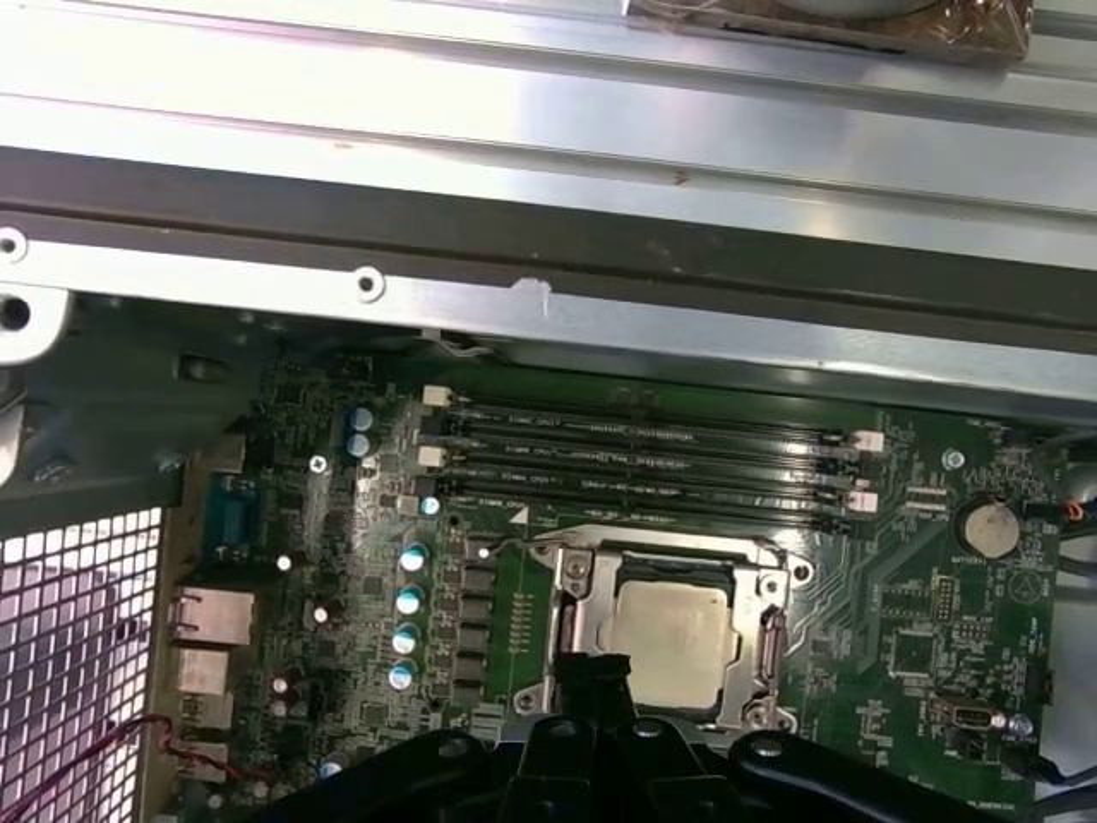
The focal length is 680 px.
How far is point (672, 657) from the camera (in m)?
0.236
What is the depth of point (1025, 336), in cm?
9.7
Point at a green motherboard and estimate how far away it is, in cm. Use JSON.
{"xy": [424, 522], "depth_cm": 24.3}
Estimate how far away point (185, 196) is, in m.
0.093
